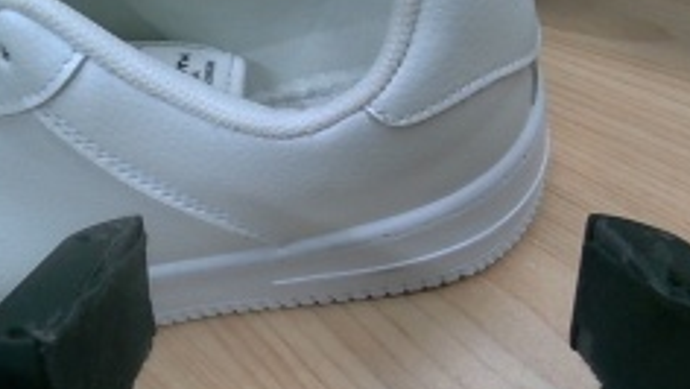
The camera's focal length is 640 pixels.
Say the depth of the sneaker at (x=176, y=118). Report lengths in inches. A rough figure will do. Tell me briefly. I'd estimate 5 in.
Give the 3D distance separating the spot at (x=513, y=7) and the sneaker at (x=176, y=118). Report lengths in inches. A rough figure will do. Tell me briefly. It comes to 3 in.
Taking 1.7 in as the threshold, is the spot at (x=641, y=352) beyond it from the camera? yes
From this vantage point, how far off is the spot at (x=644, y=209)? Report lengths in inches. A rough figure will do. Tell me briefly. 7 in from the camera.
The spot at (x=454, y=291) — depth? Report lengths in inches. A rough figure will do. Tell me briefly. The spot at (x=454, y=291) sits about 7 in away.
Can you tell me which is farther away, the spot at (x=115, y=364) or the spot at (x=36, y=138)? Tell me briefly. The spot at (x=36, y=138).
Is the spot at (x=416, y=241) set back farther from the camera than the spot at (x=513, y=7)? yes
